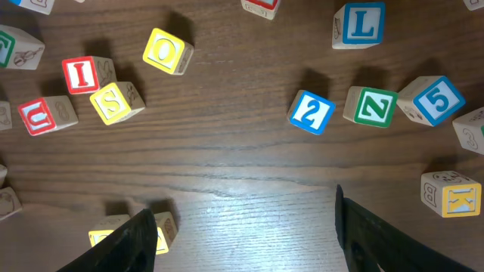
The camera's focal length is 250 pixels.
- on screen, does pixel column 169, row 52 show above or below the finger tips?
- Above.
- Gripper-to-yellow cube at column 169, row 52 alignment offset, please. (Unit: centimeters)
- Left by 6.0 cm / up by 4.9 cm.
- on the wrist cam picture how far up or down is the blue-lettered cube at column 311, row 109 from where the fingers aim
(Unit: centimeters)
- Up by 0.5 cm.
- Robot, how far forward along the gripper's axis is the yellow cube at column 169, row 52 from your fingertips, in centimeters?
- Approx. 14.2 cm.
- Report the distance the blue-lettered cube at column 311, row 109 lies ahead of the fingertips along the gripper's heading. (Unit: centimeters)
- Approx. 12.3 cm.
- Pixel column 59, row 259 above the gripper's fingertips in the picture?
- No.
